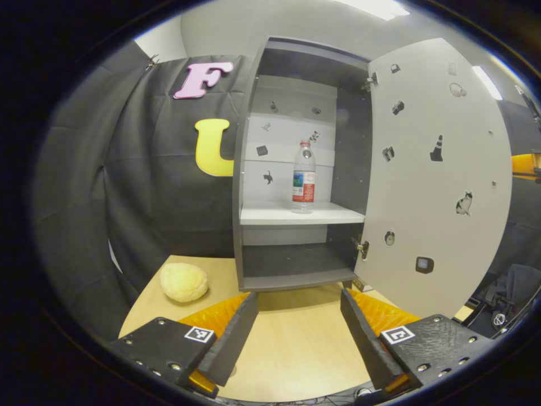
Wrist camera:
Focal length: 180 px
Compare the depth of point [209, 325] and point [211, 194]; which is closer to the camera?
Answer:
point [209, 325]
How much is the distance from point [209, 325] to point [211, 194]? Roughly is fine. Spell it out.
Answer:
thirty inches
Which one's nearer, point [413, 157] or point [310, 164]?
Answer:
point [413, 157]
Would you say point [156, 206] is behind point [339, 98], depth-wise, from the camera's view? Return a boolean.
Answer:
true
